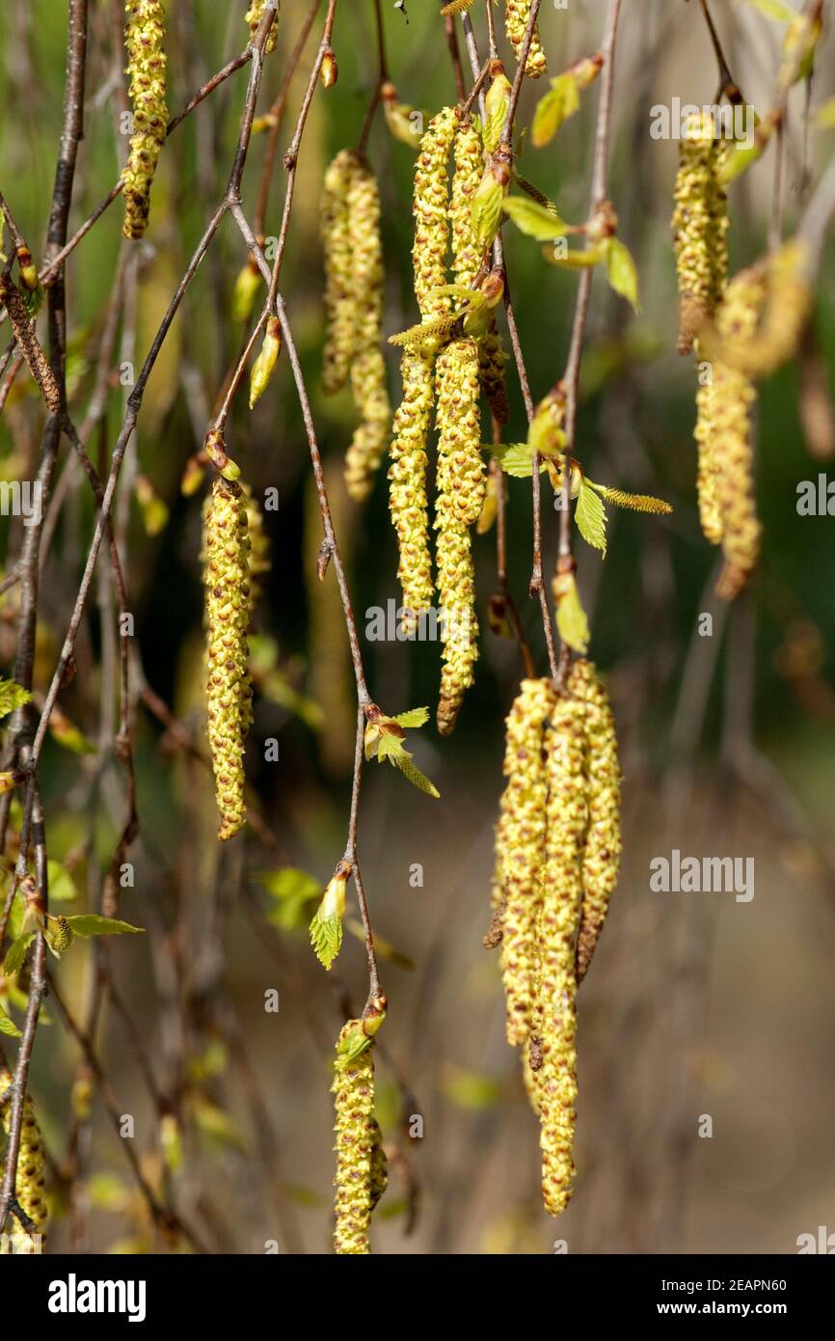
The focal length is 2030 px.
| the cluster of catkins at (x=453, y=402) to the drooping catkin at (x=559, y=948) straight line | 6.2 centimetres |
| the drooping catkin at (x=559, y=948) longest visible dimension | 5.7 centimetres |
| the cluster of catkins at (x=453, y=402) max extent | 7.1 centimetres |
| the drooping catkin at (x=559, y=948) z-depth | 22.3 centimetres |
